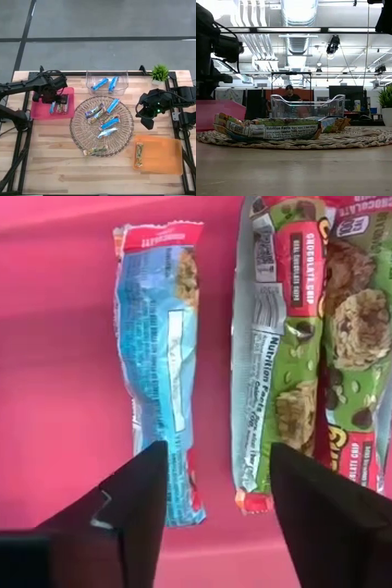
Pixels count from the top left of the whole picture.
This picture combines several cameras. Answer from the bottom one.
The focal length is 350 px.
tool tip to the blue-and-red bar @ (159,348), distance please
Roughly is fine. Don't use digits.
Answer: Five centimetres.
